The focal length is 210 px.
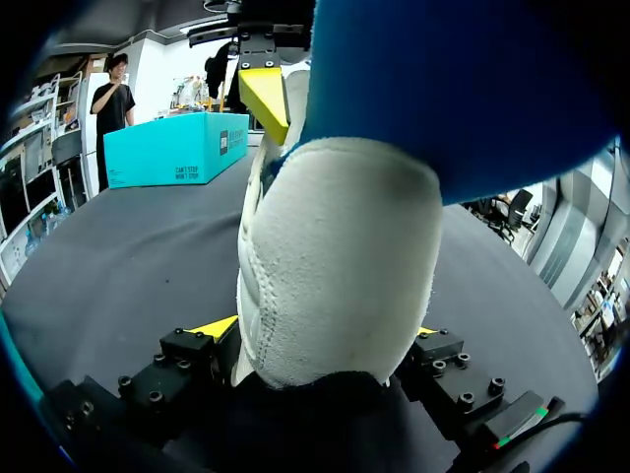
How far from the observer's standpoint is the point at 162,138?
28.2 centimetres

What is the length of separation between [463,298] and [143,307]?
29.7 centimetres

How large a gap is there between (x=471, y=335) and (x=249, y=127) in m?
2.827

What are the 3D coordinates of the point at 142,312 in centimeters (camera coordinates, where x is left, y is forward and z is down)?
(13.1, 11.2, 5.4)

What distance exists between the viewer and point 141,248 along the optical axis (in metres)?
0.170

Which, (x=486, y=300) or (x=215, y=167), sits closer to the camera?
(x=486, y=300)

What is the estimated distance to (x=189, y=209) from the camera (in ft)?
0.845

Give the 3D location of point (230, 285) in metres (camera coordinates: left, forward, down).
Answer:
(0.067, 0.157, 0.035)

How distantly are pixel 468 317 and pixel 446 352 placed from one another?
0.132m

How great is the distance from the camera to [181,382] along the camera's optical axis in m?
0.043

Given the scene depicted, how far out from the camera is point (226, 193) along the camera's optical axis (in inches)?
12.58

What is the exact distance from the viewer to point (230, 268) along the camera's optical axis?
17.4 cm

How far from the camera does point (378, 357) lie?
0.053m

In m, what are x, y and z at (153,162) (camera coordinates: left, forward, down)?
(0.321, 0.303, -0.159)

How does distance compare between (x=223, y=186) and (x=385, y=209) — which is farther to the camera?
(x=223, y=186)

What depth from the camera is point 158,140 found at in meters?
0.282

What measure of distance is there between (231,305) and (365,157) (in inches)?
5.39

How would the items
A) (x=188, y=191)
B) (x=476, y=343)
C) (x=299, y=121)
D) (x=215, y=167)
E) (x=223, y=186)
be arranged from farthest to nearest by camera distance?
1. (x=215, y=167)
2. (x=223, y=186)
3. (x=188, y=191)
4. (x=476, y=343)
5. (x=299, y=121)

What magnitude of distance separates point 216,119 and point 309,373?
0.439 m

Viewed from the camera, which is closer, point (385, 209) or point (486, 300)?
point (385, 209)

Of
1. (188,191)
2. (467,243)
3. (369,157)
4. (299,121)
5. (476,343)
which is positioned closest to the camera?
(369,157)

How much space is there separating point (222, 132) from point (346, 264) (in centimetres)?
46.4

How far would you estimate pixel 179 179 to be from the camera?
13.08 inches
